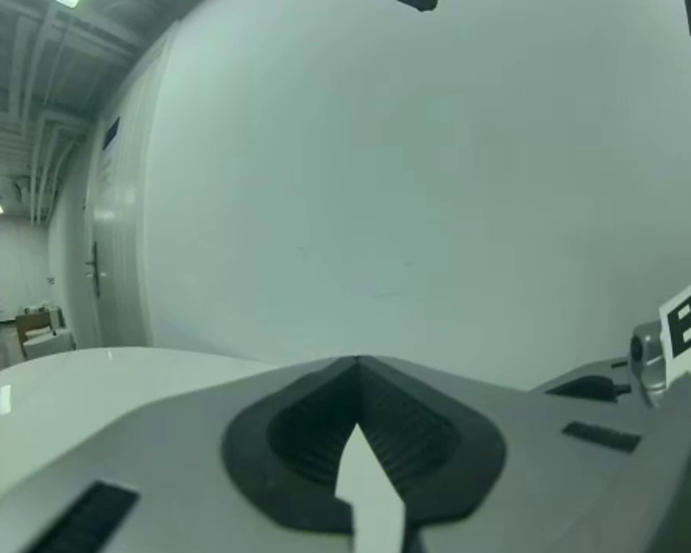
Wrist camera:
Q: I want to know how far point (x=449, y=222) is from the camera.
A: 343mm
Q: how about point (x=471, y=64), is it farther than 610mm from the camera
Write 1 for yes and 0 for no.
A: 0
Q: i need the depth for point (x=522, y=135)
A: 267mm
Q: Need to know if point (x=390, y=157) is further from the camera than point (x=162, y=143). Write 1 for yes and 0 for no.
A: 0
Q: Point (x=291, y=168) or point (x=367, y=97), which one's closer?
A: point (x=367, y=97)
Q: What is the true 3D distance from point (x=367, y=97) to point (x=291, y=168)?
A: 199mm
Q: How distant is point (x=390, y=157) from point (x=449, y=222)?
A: 146mm
